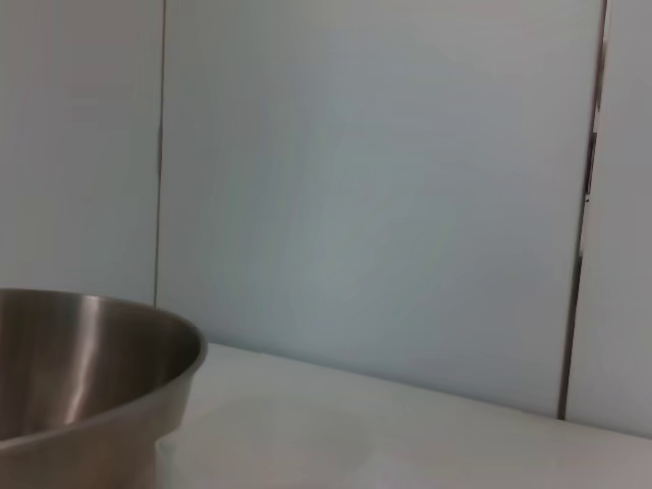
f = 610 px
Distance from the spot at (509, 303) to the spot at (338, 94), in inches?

Straight line: 9.0 inches.

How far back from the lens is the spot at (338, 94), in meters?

Somewhere near 0.539 meters.

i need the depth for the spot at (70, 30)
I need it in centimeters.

Close to 66.0 centimeters.

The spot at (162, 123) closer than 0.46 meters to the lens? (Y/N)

N.

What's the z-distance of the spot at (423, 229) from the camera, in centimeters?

Roughly 51.6 centimeters from the viewpoint.

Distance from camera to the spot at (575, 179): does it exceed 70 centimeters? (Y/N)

N.

